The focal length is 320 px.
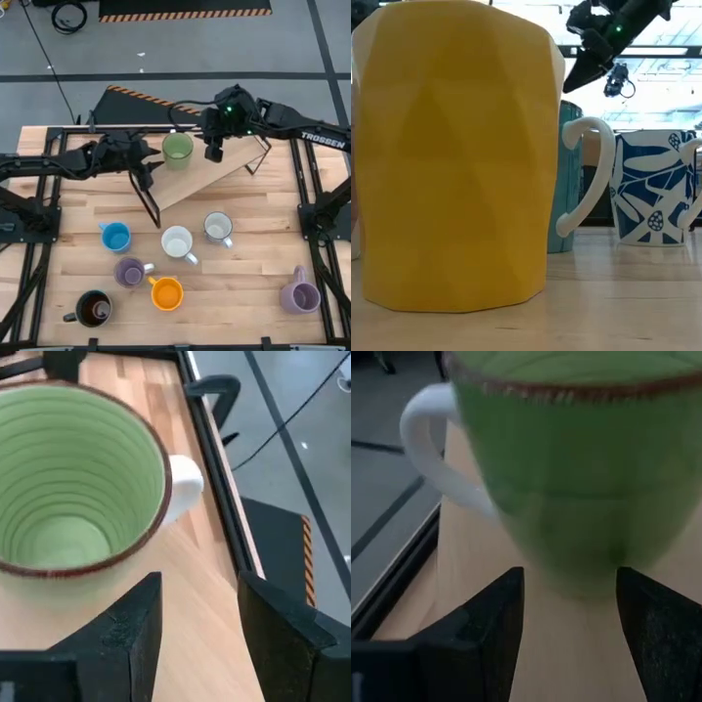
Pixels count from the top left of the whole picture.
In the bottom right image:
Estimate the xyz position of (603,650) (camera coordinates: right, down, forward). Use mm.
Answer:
(29, 47, 116)

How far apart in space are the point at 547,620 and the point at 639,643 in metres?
0.048

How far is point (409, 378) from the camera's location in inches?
113.08

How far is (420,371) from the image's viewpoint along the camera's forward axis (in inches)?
116.14

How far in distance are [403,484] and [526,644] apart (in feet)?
6.134

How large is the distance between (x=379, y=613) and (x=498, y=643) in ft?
0.915

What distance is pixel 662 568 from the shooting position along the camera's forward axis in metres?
0.139

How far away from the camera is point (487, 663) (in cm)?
6.2

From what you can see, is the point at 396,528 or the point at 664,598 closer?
the point at 664,598

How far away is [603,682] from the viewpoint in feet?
0.357

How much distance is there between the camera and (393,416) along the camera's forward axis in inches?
94.96

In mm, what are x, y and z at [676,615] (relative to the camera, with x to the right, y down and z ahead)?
(34, 20, 68)

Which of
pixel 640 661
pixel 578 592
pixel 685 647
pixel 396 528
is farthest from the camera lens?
pixel 396 528

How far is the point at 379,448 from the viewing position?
83.83 inches

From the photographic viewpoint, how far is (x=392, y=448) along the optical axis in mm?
2111

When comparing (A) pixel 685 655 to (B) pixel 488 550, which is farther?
(B) pixel 488 550

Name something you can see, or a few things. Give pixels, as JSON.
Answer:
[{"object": "mug", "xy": [594, 467]}]
